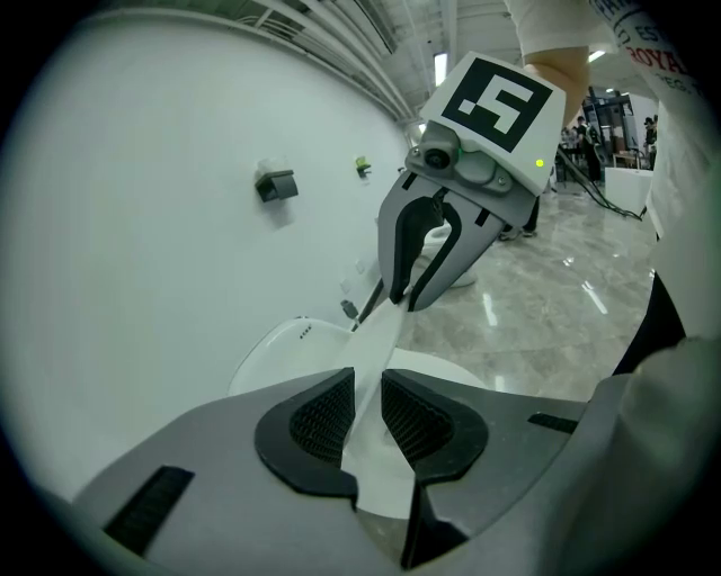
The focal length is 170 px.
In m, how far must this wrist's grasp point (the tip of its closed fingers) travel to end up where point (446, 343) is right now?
0.90

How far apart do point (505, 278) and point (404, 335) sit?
33.89 inches

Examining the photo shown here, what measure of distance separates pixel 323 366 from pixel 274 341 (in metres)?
0.15

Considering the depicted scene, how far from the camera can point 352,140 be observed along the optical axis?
141.1 centimetres

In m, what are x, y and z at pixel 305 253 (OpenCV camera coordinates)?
(-0.319, -0.177, 0.880)

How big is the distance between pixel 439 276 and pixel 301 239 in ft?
2.87

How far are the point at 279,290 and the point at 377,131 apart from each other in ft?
9.53

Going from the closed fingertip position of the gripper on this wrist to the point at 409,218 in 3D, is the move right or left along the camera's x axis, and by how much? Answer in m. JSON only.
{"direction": "right", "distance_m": 0.032}

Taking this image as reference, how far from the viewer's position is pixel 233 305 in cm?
55.0

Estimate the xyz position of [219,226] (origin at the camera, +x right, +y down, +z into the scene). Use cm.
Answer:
(-55.4, -22.8, 51.1)

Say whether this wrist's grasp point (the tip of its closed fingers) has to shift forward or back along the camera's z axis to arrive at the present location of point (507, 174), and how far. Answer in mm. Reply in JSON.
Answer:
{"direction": "back", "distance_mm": 25}

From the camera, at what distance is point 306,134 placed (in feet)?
2.97

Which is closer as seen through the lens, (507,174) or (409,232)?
(507,174)

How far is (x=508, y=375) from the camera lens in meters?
0.57

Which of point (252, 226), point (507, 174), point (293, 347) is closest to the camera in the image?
point (507, 174)

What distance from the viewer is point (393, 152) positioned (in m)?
2.64

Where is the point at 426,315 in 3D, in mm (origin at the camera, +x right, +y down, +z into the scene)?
(411, 196, 1101)

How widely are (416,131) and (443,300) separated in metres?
6.27

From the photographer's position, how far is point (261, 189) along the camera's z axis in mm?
645

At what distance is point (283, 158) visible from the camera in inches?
25.89

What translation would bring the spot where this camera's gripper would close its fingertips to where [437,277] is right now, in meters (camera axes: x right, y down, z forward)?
(0.048, -0.061, 0.016)

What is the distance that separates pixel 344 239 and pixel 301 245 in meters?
0.40

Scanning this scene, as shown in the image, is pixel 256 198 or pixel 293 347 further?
pixel 256 198

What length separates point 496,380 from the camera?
58.1 centimetres

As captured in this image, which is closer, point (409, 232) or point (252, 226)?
point (409, 232)

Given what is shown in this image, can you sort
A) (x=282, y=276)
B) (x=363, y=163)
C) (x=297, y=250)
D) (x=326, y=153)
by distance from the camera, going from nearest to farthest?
1. (x=282, y=276)
2. (x=297, y=250)
3. (x=326, y=153)
4. (x=363, y=163)

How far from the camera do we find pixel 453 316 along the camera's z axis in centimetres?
99.4
